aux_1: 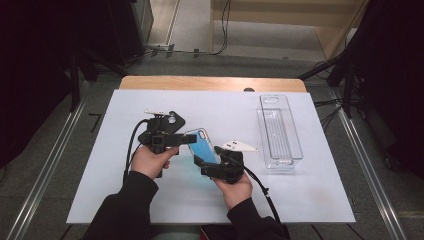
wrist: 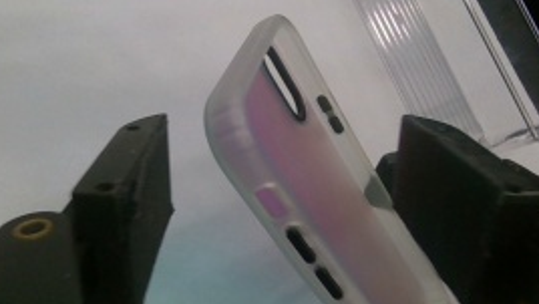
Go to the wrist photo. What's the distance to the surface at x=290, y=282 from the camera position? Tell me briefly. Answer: About 22.7cm from the camera.
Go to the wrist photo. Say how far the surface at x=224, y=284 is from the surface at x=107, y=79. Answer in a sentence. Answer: I'd say 11.0cm.
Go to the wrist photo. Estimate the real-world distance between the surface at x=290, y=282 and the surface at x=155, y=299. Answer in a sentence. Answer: It comes to 7.4cm.
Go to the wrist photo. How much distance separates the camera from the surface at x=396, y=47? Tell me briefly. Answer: 35.8cm from the camera.
